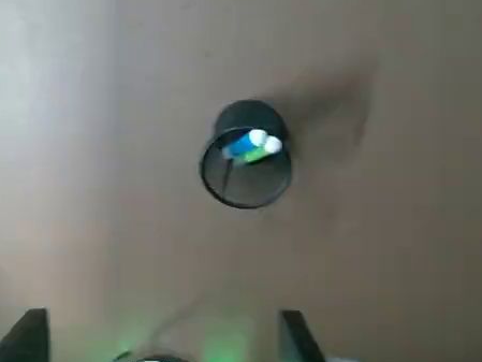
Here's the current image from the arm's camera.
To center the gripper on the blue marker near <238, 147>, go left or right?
Easy: right.
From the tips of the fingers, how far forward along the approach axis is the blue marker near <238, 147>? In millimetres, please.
308 millimeters along the approach axis.
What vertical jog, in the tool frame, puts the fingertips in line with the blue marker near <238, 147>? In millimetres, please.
44 millimeters up.
